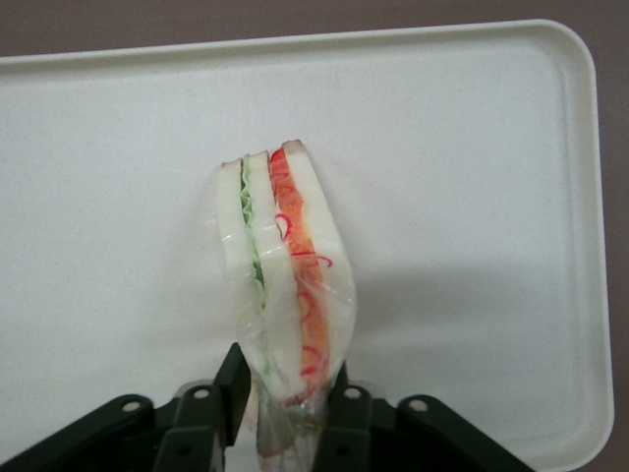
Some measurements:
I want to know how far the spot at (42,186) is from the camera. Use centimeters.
21 centimeters
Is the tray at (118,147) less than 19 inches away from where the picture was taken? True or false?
true
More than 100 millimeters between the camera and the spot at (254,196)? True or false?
true
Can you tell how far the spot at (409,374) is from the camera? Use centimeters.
23 centimeters
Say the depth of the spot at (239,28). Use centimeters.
21 centimeters
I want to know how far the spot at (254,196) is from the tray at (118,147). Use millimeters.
88 millimeters
